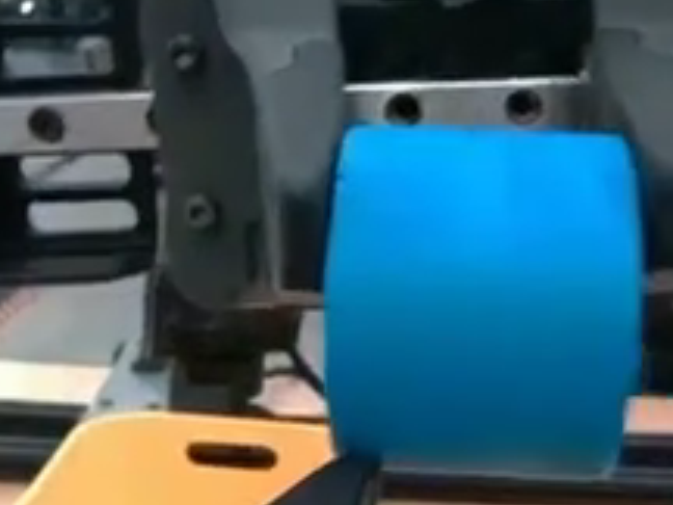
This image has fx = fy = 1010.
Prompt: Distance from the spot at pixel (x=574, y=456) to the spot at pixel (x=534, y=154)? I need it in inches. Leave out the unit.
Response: 1.2

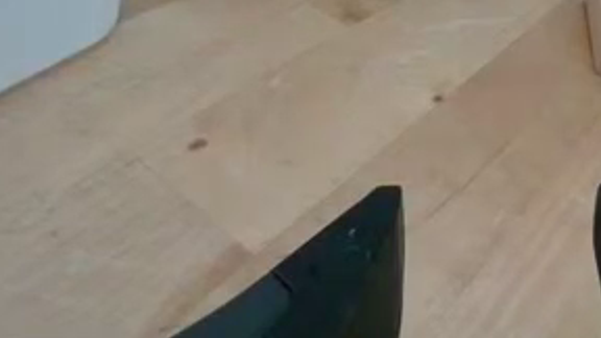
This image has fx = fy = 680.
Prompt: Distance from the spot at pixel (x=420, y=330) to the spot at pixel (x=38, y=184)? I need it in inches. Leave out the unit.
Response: 4.0

